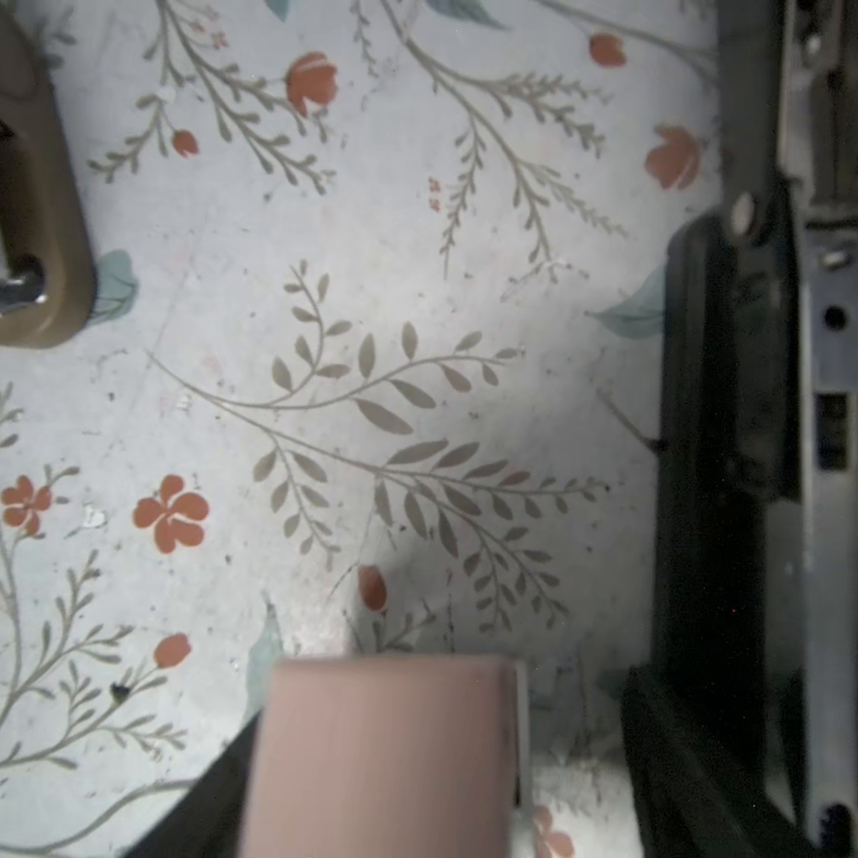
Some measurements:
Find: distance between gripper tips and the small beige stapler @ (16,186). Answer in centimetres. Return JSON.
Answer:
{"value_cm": 13.2}
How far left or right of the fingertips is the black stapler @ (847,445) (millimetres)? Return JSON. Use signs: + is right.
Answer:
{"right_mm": 56}
